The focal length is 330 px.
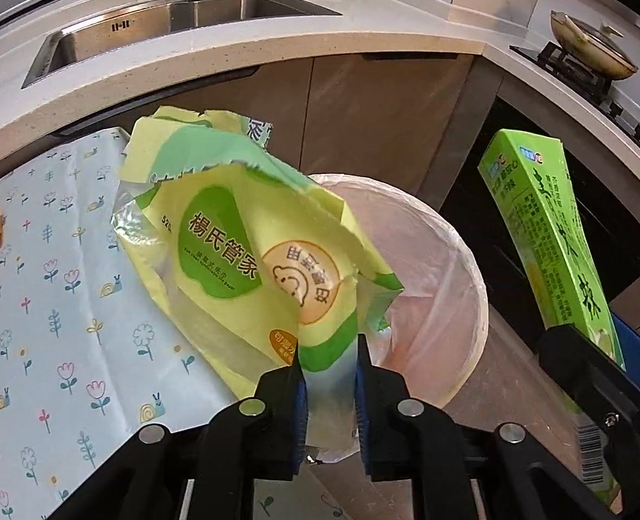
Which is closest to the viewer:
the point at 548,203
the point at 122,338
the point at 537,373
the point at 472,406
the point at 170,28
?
the point at 548,203

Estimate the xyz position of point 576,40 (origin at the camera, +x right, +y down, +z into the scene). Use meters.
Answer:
(0.676, -0.585, 0.534)

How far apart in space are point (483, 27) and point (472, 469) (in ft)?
3.723

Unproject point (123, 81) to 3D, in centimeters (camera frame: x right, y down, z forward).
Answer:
(-23.5, -21.0, 30.4)

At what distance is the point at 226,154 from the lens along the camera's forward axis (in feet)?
0.301

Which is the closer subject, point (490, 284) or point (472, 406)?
point (472, 406)

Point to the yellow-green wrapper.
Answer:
(249, 251)

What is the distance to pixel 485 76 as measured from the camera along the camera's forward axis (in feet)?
2.255

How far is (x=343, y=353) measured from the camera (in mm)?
92

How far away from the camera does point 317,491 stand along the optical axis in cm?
16.0

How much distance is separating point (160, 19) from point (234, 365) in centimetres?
86.2

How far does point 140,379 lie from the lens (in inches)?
7.03

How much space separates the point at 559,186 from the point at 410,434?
0.119 meters

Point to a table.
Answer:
[32,338]

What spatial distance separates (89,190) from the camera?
0.868 ft

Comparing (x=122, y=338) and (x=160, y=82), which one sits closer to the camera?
(x=122, y=338)

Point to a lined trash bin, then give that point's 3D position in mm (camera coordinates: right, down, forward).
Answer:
(443, 251), at (126, -8, 325)

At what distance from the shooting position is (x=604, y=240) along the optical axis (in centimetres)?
60.1

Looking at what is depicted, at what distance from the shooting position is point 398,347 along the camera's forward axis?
42.0cm

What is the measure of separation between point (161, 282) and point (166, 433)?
0.097 metres
